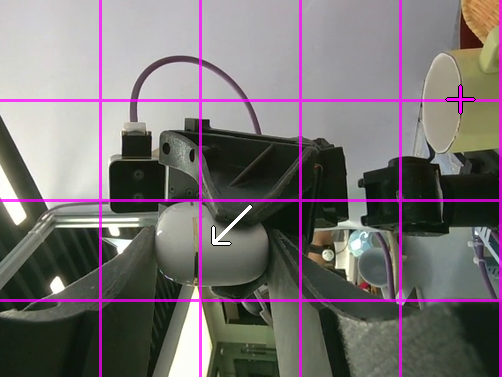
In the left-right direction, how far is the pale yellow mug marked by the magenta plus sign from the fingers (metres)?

right: 0.182 meters

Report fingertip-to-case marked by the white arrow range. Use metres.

0.027 meters

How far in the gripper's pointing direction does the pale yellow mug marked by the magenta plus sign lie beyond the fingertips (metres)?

0.131 meters

